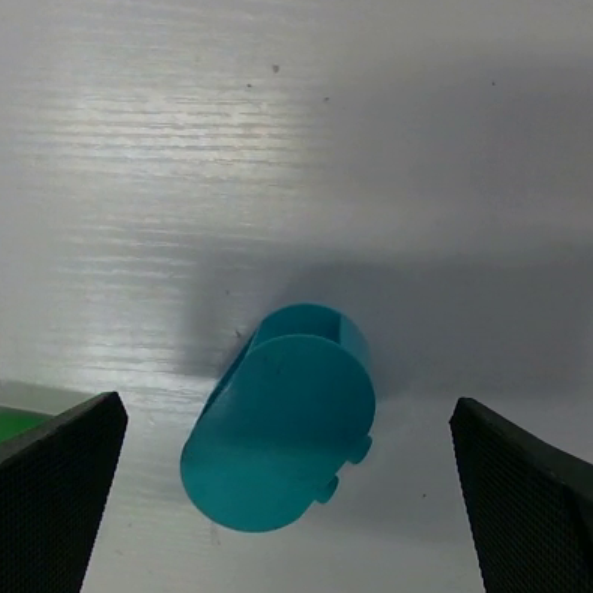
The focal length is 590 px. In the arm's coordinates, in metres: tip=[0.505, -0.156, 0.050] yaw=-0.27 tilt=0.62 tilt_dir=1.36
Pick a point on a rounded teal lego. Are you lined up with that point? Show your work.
Rounded teal lego: at (288, 413)
Going straight down, the gripper lands at: (285, 403)
Offset right in the image ~ 0.001 m
Offset up in the image ~ -0.003 m
Image right, in the arm's axes = (cos(yaw), sin(yaw)) = (cos(-0.27), sin(-0.27)) = (0.964, -0.267)
Image up, in the arm's axes = (-sin(yaw), cos(yaw)) = (0.267, 0.964)
Move = offset right * image right + offset up * image up = 0.001 * (0.964, -0.267) + (-0.003) * (0.267, 0.964) = (0.000, -0.003) m
New position = tip + move = (0.505, -0.156) + (0.000, -0.003) = (0.505, -0.159) m
Length of the move = sqrt(0.000**2 + (-0.003)**2) = 0.003 m
Lined up (within 0.02 m)? 0.003 < 0.02, so yes
